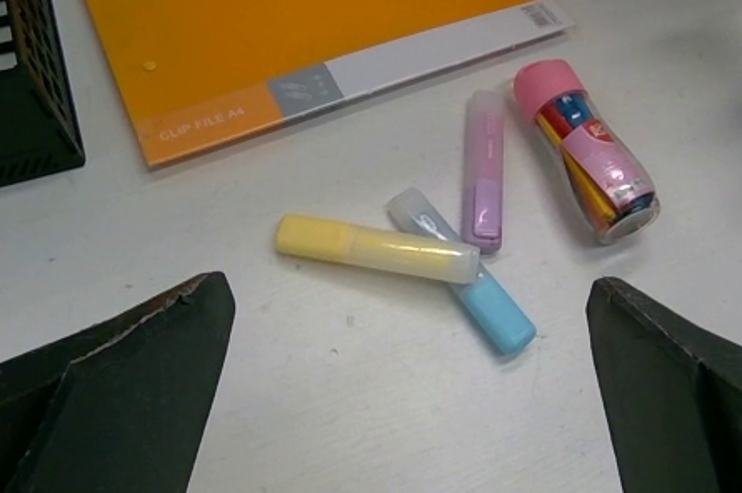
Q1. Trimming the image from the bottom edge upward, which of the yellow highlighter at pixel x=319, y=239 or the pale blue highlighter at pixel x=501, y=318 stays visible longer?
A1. the yellow highlighter

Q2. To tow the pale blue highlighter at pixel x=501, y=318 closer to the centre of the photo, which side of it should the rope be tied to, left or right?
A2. left

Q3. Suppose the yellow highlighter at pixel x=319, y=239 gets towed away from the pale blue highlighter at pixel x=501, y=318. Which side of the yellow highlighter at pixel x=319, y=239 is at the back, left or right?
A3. right

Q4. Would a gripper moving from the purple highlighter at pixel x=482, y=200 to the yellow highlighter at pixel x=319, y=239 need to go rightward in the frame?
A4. no

